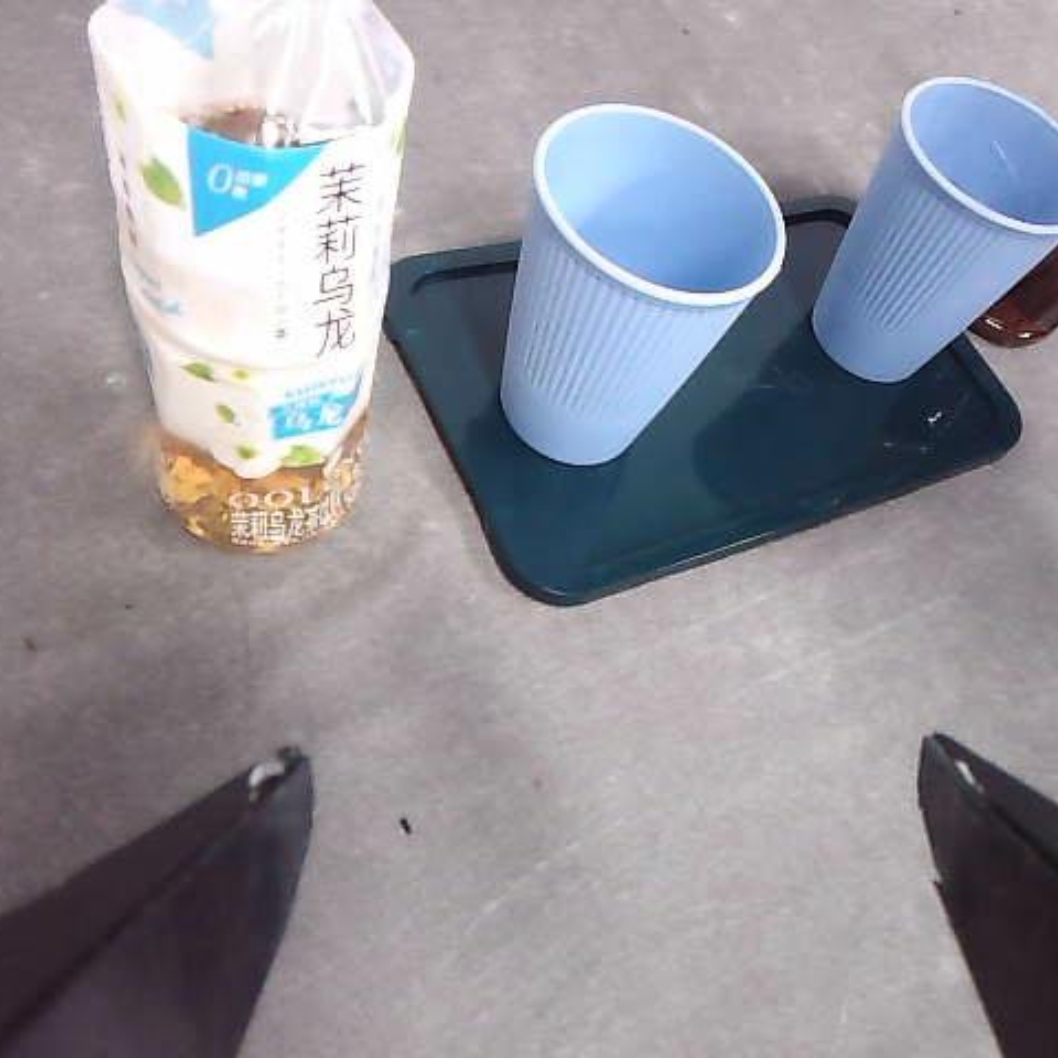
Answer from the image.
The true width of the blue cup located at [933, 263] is 7.1 centimeters.
